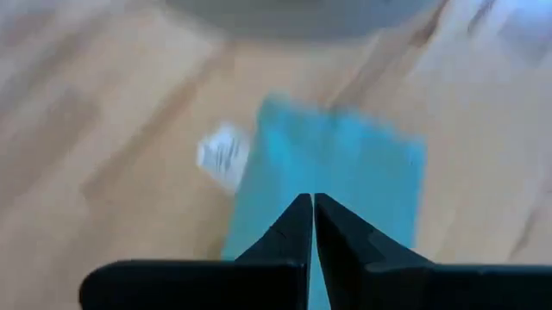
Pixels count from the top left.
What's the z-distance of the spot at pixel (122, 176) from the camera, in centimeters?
20.3
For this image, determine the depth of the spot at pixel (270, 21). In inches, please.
9.2
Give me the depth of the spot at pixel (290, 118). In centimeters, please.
21.3
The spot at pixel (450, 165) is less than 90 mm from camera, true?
No
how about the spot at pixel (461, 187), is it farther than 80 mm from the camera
Yes
